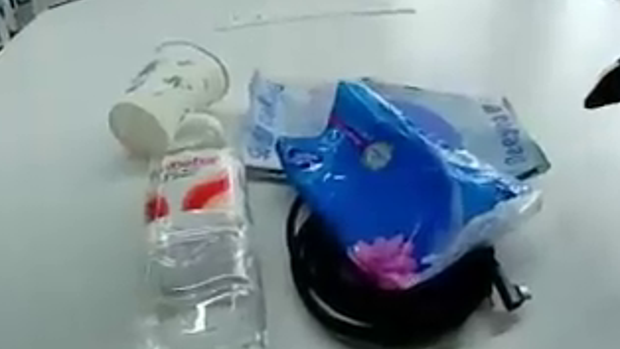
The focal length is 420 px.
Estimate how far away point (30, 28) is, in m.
0.763
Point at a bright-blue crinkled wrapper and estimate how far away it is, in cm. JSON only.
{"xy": [409, 200], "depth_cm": 19.8}
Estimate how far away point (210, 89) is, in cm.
30.2
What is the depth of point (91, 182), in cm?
29.5
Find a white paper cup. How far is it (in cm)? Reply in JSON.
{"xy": [184, 79], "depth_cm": 28.5}
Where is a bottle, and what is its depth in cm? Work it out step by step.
Location: (208, 318)
Endpoints: (146, 263), (252, 254)
Apparent size = √((252 − 146)² + (263 − 254)²) = 106 px
True size ≈ 4.7 cm
Depth = focal length × true size ÷ apparent size = 420 × 4.7 ÷ 106 = 18.6 cm
